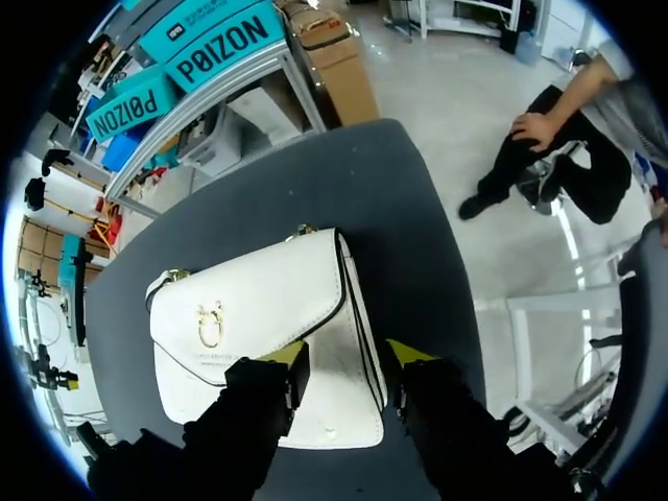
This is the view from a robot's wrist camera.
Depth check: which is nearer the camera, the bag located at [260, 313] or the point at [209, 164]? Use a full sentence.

Between the bag located at [260, 313] and the point at [209, 164], the one more in the foreground is the bag located at [260, 313].

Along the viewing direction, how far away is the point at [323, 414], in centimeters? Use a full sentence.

In this image, the depth of the point at [323, 414] is roughly 11.8 centimeters.

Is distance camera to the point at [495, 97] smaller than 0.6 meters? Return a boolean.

false

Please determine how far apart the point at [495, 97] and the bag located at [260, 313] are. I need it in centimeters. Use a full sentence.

From the point at [495, 97] to the bag located at [260, 313] it is 186.9 centimeters.

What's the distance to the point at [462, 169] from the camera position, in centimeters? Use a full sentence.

The distance from the camera to the point at [462, 169] is 95.2 centimeters.

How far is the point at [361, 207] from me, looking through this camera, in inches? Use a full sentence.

The estimated depth of the point at [361, 207] from the camera is 7.2 inches.

